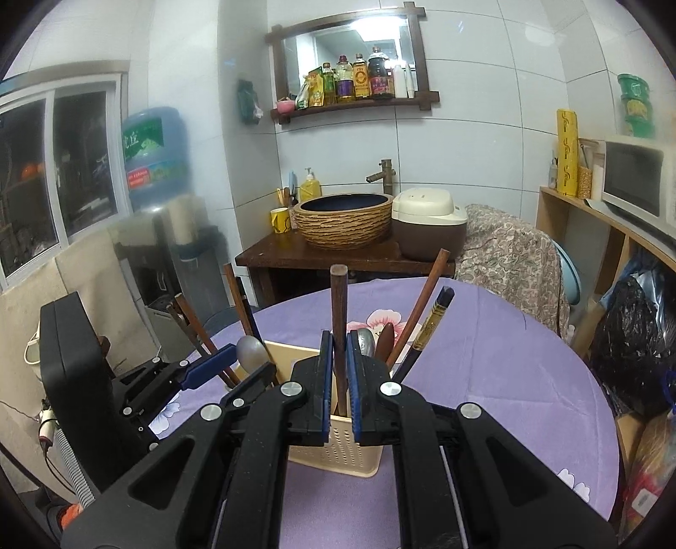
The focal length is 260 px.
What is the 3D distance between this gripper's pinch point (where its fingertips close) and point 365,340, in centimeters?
10.3

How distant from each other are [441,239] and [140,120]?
1.103 meters

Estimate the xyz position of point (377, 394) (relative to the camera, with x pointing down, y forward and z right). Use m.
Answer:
(0.039, 0.077, 0.012)

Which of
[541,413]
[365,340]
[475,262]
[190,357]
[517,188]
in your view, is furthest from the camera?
[517,188]

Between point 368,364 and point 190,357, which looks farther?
point 190,357

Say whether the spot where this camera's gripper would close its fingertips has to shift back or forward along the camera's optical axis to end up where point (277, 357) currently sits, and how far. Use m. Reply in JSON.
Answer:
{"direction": "forward", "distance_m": 0.127}

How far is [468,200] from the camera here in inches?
41.07

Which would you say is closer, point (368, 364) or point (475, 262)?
point (368, 364)

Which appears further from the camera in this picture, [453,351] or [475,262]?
[475,262]

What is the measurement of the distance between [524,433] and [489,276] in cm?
52.8

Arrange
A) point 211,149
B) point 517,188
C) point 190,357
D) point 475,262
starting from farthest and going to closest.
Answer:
point 517,188 → point 211,149 → point 475,262 → point 190,357

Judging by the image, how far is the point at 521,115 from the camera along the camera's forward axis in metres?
0.778

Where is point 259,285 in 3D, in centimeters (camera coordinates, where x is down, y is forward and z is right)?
(5.7, 109.2, -34.3)

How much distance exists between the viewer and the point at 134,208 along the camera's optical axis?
808 millimetres

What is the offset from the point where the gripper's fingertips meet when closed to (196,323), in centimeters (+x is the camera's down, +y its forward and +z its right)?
(0.5, 5.8, -11.7)

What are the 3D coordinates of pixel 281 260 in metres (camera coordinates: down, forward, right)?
(-0.042, 0.893, -0.201)

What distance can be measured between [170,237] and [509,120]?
1464 mm

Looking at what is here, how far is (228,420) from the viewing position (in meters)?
0.064

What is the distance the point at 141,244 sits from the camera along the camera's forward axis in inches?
30.35

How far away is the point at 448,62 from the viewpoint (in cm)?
77.6

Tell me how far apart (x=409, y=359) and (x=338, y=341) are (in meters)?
0.051

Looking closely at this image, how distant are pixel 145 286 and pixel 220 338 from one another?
733 millimetres

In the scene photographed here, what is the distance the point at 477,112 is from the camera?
0.851m

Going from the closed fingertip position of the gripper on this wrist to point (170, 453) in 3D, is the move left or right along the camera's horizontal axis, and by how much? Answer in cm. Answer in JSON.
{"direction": "left", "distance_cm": 4.5}

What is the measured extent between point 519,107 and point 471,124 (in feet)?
0.896

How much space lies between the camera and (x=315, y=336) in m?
0.483

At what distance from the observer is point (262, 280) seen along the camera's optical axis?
98.5cm
